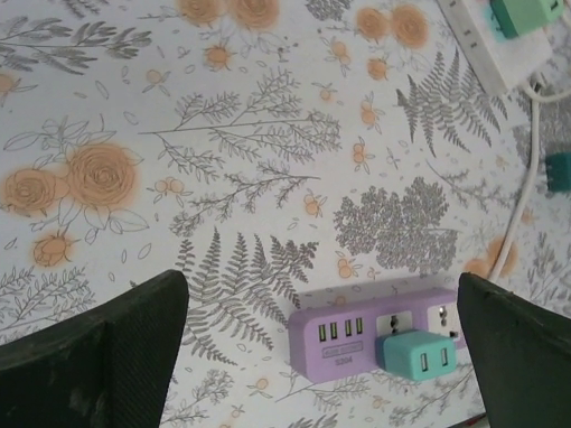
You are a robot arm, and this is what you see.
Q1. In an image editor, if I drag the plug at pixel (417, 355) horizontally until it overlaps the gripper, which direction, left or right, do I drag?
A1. left

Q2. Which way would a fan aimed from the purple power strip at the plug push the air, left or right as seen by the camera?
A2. right

